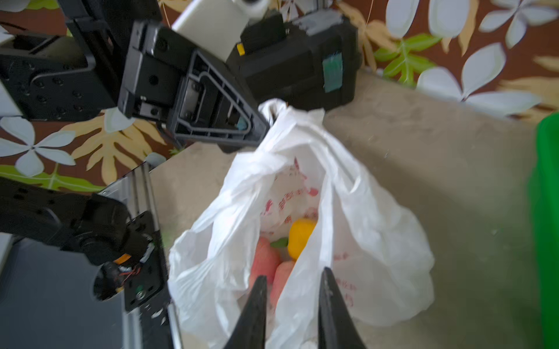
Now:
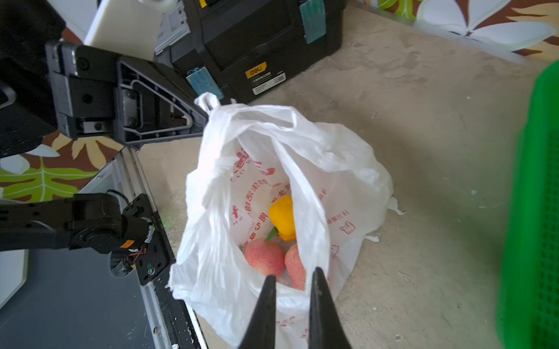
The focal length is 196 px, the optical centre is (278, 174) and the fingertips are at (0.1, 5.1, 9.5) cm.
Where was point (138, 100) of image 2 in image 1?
[200, 94]
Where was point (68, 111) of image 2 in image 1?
[132, 88]
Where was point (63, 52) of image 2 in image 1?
[147, 30]
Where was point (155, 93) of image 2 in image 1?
[221, 90]
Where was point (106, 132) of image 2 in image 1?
[159, 120]
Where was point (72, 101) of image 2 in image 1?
[139, 79]
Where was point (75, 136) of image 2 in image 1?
[130, 114]
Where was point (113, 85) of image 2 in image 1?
[182, 73]
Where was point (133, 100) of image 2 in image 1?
[196, 93]
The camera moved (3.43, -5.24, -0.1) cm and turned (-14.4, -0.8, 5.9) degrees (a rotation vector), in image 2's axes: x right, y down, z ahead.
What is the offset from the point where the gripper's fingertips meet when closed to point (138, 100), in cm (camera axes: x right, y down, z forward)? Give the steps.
In image 1: (200, 94)
Lens distortion: small
Without the rotation = (200, 94) rotated by (14.4, 0.8, -5.9) degrees = (180, 40)
Parallax in y = 40 - 100 = -60 px
Pixels from centre = 40 - 174 = -134 px
Depth = (focal length * move down - pixels from centre * move ahead) / parallax = (196 * (-5.24) - (-134) * (-0.1)) / (-60) = (-1027.04 - 13.4) / (-60) = -1040.44 / (-60) = 17.3 cm
Right of the camera: about -12.4 cm
Down from the camera: about -6.1 cm
From the fingertips = (right, down, depth) - fingertips = (-12.4, -6.1, 17.3) - (0.1, 5.1, 9.5) = (-12.5, -11.2, 7.8) cm
Between the fingers? no
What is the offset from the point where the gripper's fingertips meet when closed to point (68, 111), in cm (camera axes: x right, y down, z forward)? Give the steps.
In image 1: (132, 88)
Lens distortion: small
Without the rotation = (132, 88) rotated by (14.4, 0.8, -5.9) degrees = (103, 41)
Parallax in y = 41 - 111 = -70 px
Pixels from centre = 41 - 174 = -133 px
Depth = (focal length * move down - pixels from centre * move ahead) / parallax = (196 * (-5.24) - (-133) * (-0.1)) / (-70) = (-1027.04 - 13.3) / (-70) = -1040.34 / (-70) = 14.9 cm
Right of the camera: about -16.0 cm
Down from the camera: about -4.5 cm
From the fingertips = (right, down, depth) - fingertips = (-16.0, -4.5, 14.9) - (0.1, 5.1, 9.5) = (-16.1, -9.6, 5.4) cm
Between the fingers? no
